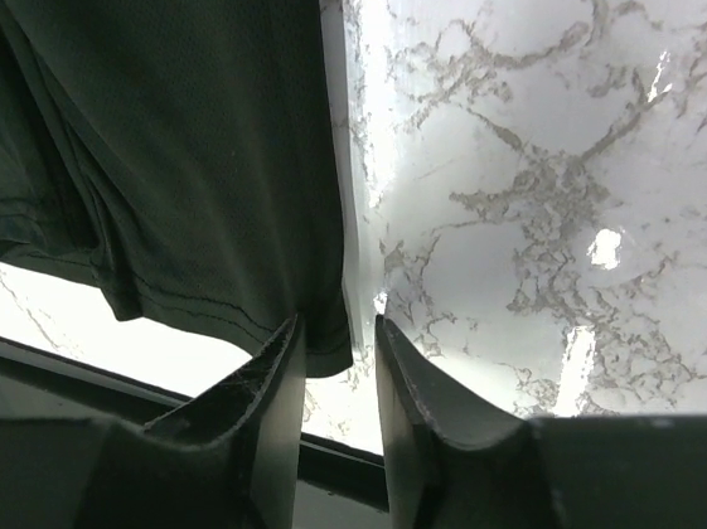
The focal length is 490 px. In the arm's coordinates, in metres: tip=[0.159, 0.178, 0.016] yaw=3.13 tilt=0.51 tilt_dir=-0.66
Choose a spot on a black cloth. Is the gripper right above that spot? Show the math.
Black cloth: at (139, 150)
Going straight down, the gripper lands at: (346, 316)
Gap right in the image ≈ -0.064 m
Gap up in the image ≈ 0.047 m
Image right, in the arm's axes = (cos(yaw), sin(yaw)) = (cos(3.13), sin(3.13)) = (-1.000, 0.012)
Image up, in the arm's axes = (-sin(yaw), cos(yaw)) = (-0.012, -1.000)
Move = gap right × image right + gap up × image up = -0.064 × (-1.000, 0.012) + 0.047 × (-0.012, -1.000) = (0.063, -0.048) m
New position = tip + move = (0.159, 0.178) + (0.063, -0.048) = (0.222, 0.130) m
Length of the move = √(0.063² + (-0.048)²) = 0.079 m
Lined up (within 0.02 m)? 0.079 ≥ 0.02, so no
